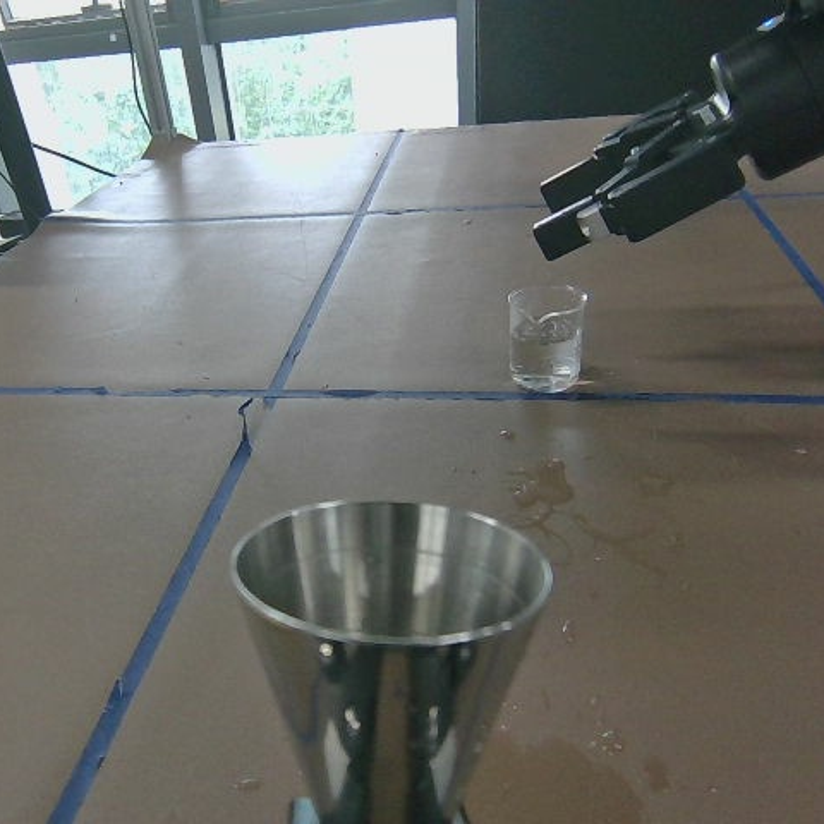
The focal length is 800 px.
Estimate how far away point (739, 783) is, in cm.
28.8
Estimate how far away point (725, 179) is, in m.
0.395
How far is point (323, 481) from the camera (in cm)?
47.5
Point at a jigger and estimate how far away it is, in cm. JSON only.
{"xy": [412, 682], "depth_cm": 16.9}
